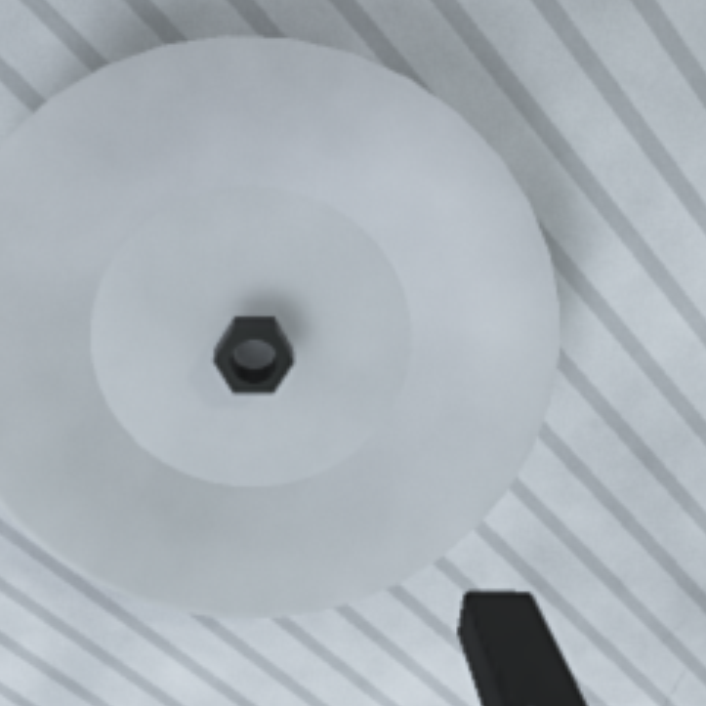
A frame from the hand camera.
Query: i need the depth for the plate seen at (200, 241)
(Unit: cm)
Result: 19.6 cm
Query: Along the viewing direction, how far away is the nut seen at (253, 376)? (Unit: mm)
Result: 207 mm
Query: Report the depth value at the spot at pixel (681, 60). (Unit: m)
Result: 0.199 m
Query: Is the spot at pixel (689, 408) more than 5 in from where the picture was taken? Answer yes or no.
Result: yes
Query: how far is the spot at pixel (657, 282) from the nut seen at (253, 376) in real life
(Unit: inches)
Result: 4.6 in
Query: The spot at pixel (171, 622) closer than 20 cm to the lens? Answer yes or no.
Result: no
